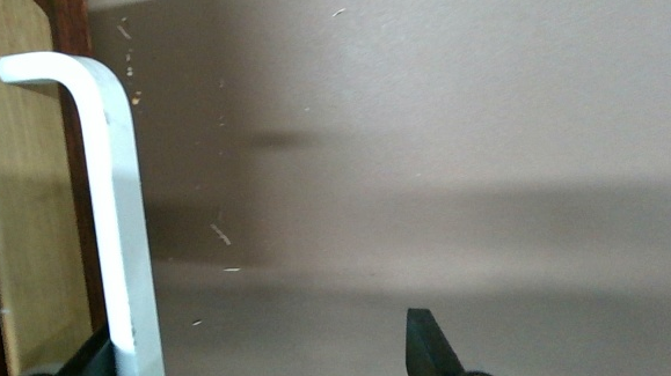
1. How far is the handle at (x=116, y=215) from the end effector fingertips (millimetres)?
75
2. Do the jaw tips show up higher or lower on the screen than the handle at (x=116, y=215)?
lower
